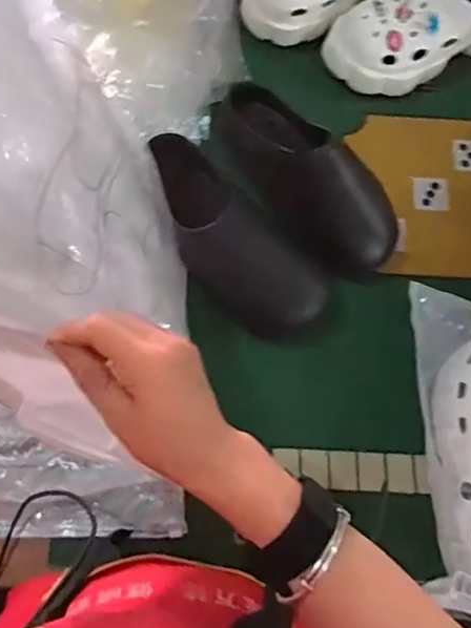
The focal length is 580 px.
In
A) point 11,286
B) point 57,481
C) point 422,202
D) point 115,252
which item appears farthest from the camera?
point 422,202

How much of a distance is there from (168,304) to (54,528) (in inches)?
11.35

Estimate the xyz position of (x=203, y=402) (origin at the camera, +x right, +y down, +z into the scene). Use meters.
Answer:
(-0.019, 0.049, 0.336)

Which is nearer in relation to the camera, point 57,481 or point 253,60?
point 57,481

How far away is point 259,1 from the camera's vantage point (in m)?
0.72

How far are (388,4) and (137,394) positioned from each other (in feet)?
2.04

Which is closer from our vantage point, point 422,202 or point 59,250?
point 59,250

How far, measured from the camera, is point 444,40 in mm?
718

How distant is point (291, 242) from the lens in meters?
0.62

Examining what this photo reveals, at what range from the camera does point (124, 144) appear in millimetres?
493

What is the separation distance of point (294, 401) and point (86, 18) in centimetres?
54.8

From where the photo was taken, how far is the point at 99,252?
452 mm

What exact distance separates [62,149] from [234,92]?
340 millimetres

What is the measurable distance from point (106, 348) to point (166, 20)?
1.685ft

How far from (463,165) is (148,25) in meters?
0.44

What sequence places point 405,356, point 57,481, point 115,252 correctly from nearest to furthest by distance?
point 115,252
point 57,481
point 405,356

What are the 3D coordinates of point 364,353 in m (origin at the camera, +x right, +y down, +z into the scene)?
(0.142, 0.041, 0.668)

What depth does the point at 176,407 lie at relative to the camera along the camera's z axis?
1.075 ft

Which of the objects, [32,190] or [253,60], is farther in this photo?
[253,60]

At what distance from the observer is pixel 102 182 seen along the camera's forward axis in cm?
47.0

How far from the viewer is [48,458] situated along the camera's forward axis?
636 mm

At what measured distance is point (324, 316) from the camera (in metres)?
0.65

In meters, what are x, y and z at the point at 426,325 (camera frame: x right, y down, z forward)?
(0.214, 0.010, 0.680)
